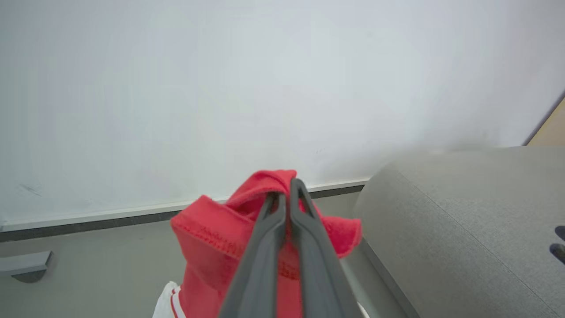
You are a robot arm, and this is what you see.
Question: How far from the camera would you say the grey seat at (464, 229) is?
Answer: About 41.3 cm

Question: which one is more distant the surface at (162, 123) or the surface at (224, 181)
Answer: The surface at (224, 181)

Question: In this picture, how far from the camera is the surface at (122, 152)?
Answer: About 53.9 cm

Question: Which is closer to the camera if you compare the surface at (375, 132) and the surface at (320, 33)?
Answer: The surface at (320, 33)

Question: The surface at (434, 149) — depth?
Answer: About 97.0 cm

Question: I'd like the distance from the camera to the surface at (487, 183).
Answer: About 49.0 cm

